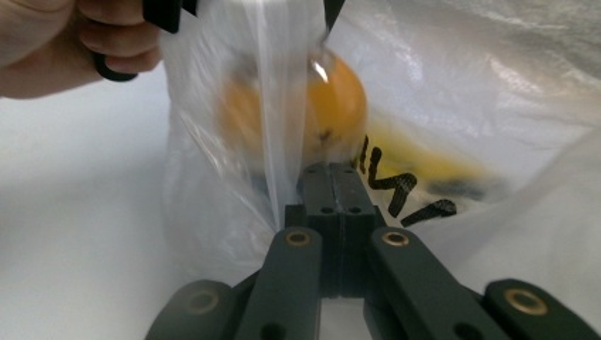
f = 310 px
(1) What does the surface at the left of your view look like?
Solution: A plain white surface
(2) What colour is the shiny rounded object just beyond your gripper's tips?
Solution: Orange
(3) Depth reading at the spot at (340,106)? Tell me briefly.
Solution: Roughly 125 mm.
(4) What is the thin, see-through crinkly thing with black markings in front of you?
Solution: It is a translucent plastic bag.
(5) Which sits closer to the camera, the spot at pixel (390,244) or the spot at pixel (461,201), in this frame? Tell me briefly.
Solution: Pretty sure it's the spot at pixel (390,244).
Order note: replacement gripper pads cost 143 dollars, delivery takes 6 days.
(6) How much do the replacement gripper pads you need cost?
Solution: The replacement gripper pads cost 143 dollars.
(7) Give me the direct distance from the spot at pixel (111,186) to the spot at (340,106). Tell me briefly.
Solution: About 234 mm.
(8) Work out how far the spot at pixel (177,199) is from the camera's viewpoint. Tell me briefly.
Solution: I'd say 252 mm.
